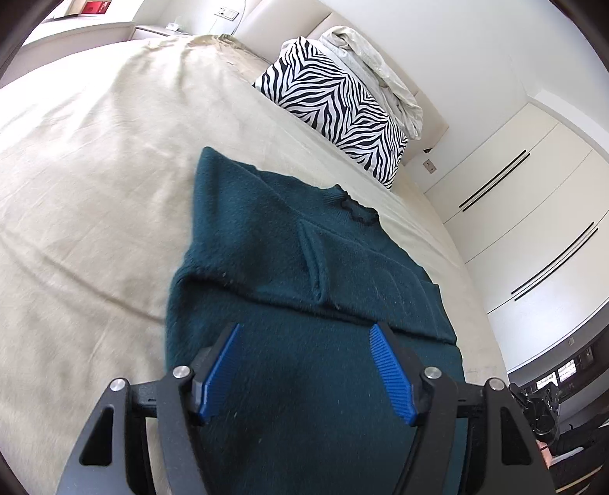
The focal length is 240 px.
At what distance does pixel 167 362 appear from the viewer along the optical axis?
103 millimetres

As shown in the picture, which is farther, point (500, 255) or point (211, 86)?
point (500, 255)

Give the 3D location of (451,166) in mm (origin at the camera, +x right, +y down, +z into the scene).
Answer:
(1564, -896, 2103)

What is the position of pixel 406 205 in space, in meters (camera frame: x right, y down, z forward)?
(0.385, -0.162, 0.836)

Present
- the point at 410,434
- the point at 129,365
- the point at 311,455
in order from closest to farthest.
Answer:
the point at 129,365 → the point at 311,455 → the point at 410,434

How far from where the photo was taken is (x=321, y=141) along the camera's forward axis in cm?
60.0

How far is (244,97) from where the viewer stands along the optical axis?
452 mm

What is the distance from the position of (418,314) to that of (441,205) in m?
2.27

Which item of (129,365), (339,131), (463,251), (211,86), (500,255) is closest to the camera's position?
(129,365)

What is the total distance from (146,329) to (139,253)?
51 millimetres

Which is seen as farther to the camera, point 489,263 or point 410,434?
point 489,263

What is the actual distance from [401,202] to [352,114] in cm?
34.7

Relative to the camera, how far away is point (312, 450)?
118mm

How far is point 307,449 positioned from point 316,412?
0.03 metres

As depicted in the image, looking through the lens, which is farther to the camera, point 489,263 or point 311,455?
point 489,263

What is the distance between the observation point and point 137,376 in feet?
0.29

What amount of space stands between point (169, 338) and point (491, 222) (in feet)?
7.54

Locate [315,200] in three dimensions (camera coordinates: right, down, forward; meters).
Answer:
(0.016, -0.067, 0.334)

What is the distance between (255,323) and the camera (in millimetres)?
159

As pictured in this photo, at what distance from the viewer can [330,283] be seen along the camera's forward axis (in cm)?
23.0

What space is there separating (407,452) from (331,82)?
877 mm

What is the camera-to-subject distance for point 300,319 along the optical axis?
0.19m

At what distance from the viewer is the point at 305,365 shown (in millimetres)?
163
